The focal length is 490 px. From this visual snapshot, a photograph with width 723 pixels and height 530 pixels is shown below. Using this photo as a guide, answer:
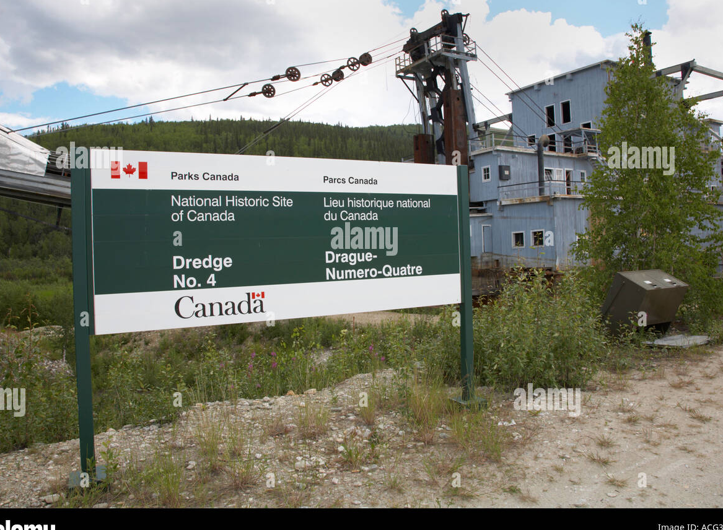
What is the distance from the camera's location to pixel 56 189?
9.09 metres

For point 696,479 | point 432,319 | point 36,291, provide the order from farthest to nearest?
point 36,291, point 432,319, point 696,479

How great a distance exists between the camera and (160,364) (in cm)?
1116

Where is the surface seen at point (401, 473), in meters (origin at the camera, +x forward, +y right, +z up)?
(3.81, 0.31, -1.64)

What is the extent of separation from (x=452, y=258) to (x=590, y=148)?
95.5 feet

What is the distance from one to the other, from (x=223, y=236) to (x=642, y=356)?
23.5 ft

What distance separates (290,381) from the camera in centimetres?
707

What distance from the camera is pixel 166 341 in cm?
1740

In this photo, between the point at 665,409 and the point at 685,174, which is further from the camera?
the point at 685,174

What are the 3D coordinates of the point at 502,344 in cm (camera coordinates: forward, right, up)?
(577, 168, -95)

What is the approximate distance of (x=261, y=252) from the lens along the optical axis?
4.37 m

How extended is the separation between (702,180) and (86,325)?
11319 mm

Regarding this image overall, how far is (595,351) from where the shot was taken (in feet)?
21.4

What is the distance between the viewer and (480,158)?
28.6 m

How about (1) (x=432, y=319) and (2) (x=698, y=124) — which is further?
(1) (x=432, y=319)

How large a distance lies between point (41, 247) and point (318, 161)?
3908cm

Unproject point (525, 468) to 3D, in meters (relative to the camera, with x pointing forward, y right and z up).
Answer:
(3.93, 1.33, -1.65)

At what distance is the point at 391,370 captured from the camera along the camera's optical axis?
6996 millimetres

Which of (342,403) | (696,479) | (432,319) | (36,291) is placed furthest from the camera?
(36,291)

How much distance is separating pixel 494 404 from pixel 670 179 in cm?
740

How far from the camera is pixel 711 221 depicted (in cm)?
1004

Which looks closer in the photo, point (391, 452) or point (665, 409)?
point (391, 452)
